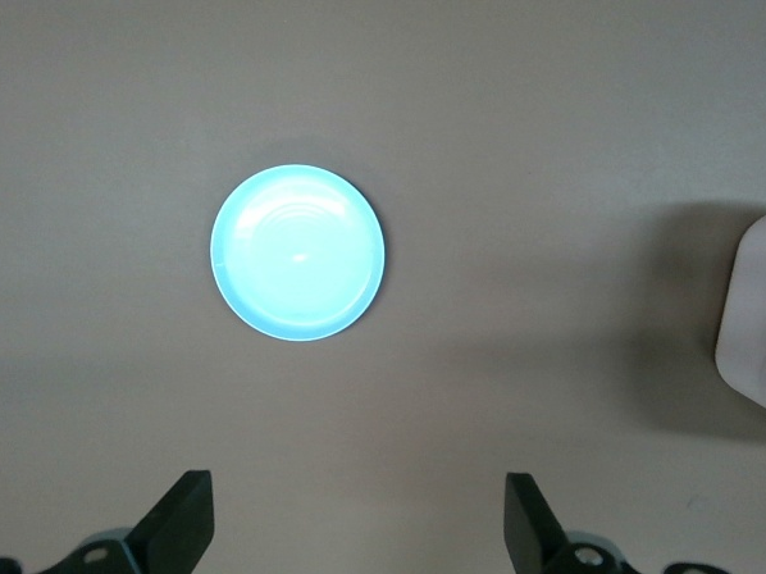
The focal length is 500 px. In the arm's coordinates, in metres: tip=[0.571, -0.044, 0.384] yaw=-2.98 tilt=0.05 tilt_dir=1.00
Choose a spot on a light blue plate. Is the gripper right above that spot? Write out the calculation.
Light blue plate: pixel (297, 253)
Spot straight below the gripper: (393, 324)
Error right in the picture ≈ -0.100 m
Error up in the picture ≈ 0.080 m
Picture right, in the arm's axes = (cos(yaw), sin(yaw)) = (cos(-2.98), sin(-2.98)) = (-0.987, -0.161)
Picture up, in the arm's axes = (-sin(yaw), cos(yaw)) = (0.161, -0.987)
Move = error right × picture right + error up × picture up = -0.100 × (-0.987, -0.161) + 0.080 × (0.161, -0.987) = (0.112, -0.063) m
Goal = tip + move = (0.571, -0.044) + (0.112, -0.063) = (0.683, -0.107) m
Length of the move = √(0.112² + (-0.063)²) = 0.129 m
Lined up (within 0.02 m)? 0.129 ≥ 0.02, so no
